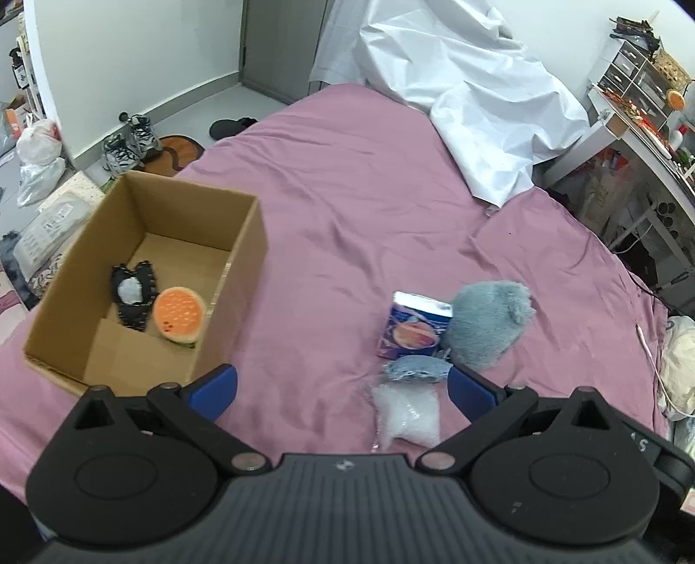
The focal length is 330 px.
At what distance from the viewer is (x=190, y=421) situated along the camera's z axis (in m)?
0.072

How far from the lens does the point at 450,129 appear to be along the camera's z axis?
1.601ft

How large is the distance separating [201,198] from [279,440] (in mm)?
215

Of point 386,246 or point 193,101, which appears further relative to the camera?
point 193,101

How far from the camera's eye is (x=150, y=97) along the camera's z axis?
0.940m

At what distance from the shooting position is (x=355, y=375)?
0.910ft

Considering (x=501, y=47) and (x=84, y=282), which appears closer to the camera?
(x=84, y=282)

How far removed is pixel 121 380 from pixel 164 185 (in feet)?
0.586

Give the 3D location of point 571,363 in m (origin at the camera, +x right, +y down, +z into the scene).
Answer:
(0.279, 0.090, 0.319)

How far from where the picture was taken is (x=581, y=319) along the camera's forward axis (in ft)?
1.189

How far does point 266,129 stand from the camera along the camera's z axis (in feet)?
1.382

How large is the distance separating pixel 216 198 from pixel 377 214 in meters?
0.194

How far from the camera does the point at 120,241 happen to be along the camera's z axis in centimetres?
25.9

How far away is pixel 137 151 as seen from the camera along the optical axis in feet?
2.811

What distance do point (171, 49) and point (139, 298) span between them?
1203 mm

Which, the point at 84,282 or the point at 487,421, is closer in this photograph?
the point at 487,421

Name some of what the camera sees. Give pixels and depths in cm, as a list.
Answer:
- blue carton (413, 326): 25.5 cm
- orange round plush (180, 315): 24.6 cm
- black plush (133, 295): 25.3 cm
- cardboard box (243, 260): 23.9 cm
- pink bed sheet (348, 195): 38.3 cm

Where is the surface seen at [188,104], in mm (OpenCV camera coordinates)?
(-675, -808, 1118)
